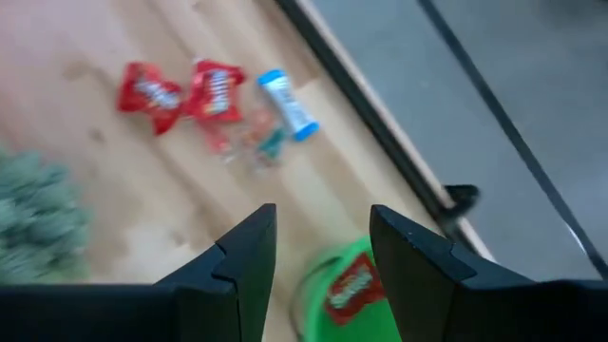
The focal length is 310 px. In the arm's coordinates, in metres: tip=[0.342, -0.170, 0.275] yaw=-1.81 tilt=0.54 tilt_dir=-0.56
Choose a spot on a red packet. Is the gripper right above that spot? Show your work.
Red packet: pixel (351, 287)
Spot straight below the gripper: (268, 219)
Gap right in the image ≈ 0.104 m
Gap up in the image ≈ -0.083 m
Image right, in the arm's axes = (cos(yaw), sin(yaw)) = (cos(-1.81), sin(-1.81)) = (-0.237, -0.972)
Image up, in the arm's axes = (-sin(yaw), cos(yaw)) = (0.972, -0.237)
Move = gap right × image right + gap up × image up = 0.104 × (-0.237, -0.972) + (-0.083) × (0.972, -0.237) = (-0.105, -0.081) m
New position = tip + move = (0.342, -0.170) + (-0.105, -0.081) = (0.237, -0.251) m
Distance to move = √((-0.105)² + (-0.081)²) = 0.133 m
Lined up (within 0.02 m)? 0.133 ≥ 0.02, so no
